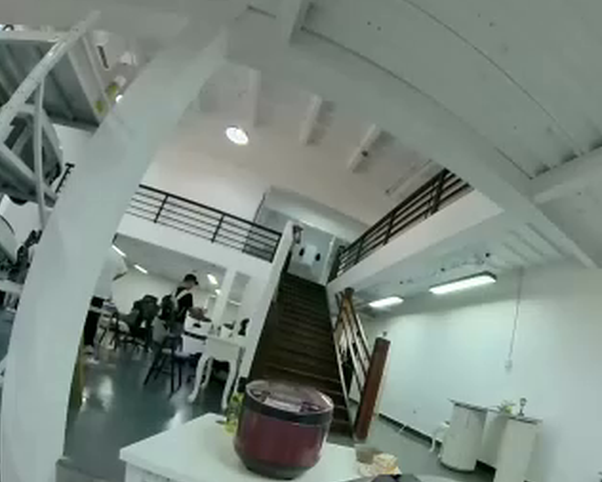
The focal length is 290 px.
From the rice cooker at (284, 429) to point (341, 412) it is 3.17 m.
The camera sees the rice cooker at (284, 429) at a depth of 0.60 m.
Relative to the camera, point (416, 244) sits at a depth of 3.42 m.
The estimated depth of point (166, 450) from the camera is 0.66 m.
Straight-line distance, point (488, 338) to point (166, 450): 3.69 m.
Seen from the camera, point (429, 221) lies at a depth of 3.28 m.
Between point (326, 378) and point (488, 338), the one that lies farther from the camera is point (326, 378).
Looking through the camera, point (128, 290) is about 7.38 m away.
